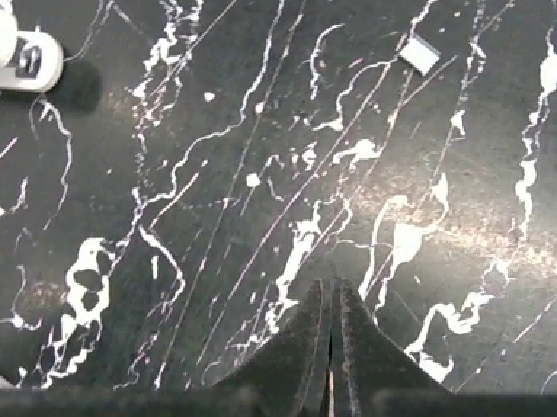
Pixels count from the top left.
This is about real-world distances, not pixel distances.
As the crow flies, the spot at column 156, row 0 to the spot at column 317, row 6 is 8.5 cm.
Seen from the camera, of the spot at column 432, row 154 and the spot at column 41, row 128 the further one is the spot at column 41, row 128.
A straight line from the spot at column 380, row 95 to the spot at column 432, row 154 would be 3.9 cm long.
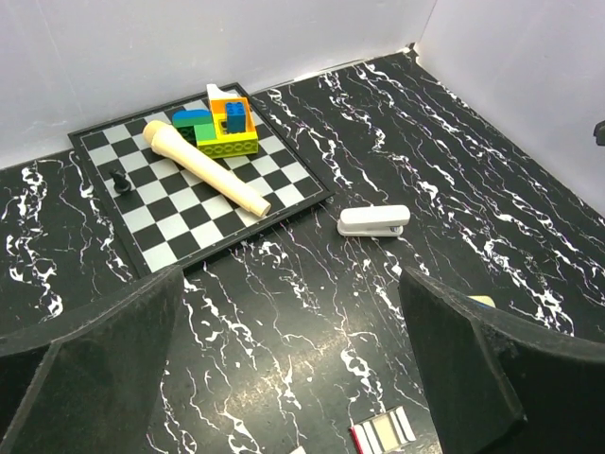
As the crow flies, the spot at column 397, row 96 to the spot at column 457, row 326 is 79.0 cm.
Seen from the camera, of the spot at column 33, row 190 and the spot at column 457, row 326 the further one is the spot at column 33, row 190.
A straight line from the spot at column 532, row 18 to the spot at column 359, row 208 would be 51.7 cm long.
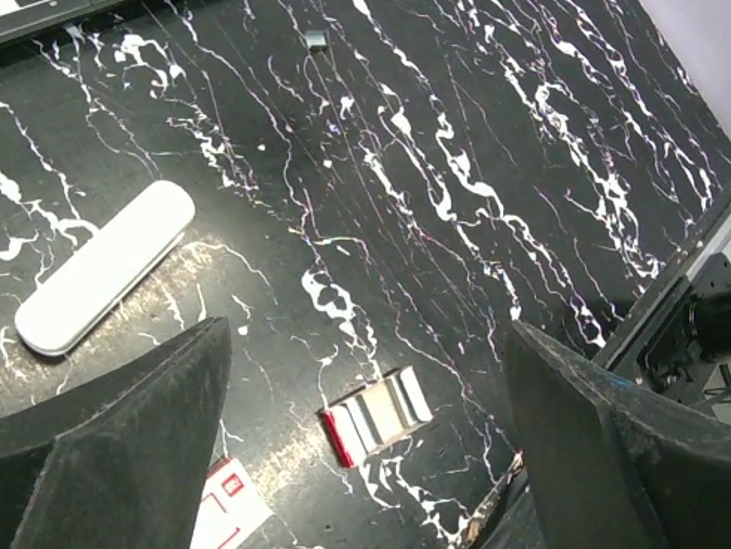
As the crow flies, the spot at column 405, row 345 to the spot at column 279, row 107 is 19.0 cm.
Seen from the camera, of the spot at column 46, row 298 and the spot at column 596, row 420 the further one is the spot at column 46, row 298.
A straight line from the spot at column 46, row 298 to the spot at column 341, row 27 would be 30.3 cm long.
